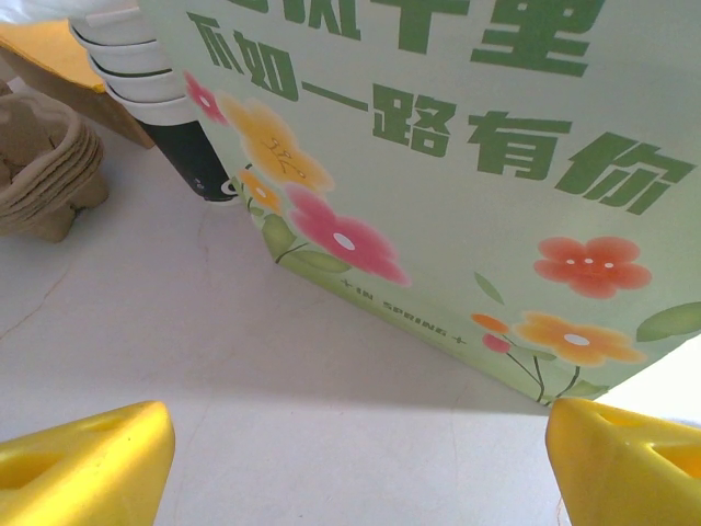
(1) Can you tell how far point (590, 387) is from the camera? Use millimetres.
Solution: 194 millimetres
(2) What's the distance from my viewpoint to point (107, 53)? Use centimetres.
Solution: 21.6 centimetres
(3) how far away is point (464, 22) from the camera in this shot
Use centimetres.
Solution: 8.6 centimetres
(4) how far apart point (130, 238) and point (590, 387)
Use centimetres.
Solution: 32.3 centimetres
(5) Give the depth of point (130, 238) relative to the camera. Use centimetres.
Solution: 33.4 centimetres
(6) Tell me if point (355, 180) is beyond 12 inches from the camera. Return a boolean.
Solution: false
